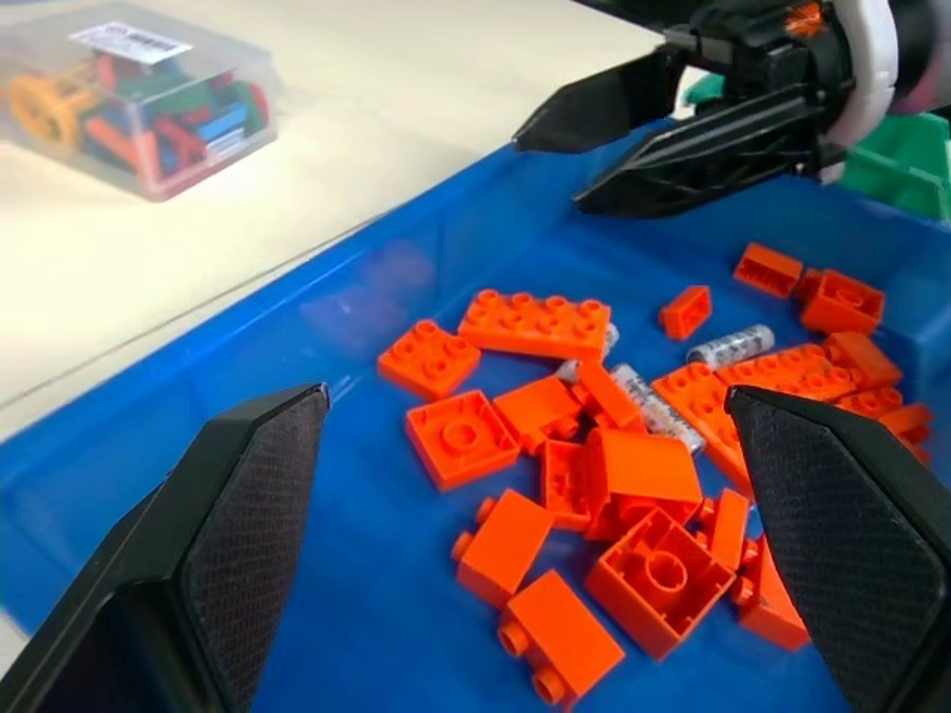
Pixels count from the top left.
Someone ordered these by distance from the lens, farthest first: the battery at (751, 342), then the orange brick at (497, 556). Is that correct or wrong? correct
If a crop mistakenly cut the battery at (751, 342) out of the photo, which half was removed, right or left? right
After a quarter turn clockwise, is the battery at (751, 342) above or below the orange brick at (497, 556)? below
With a depth crop keeping only points farther than some threshold, which of the battery at (751, 342) or the orange brick at (497, 556) could be kept while the other is removed? the battery
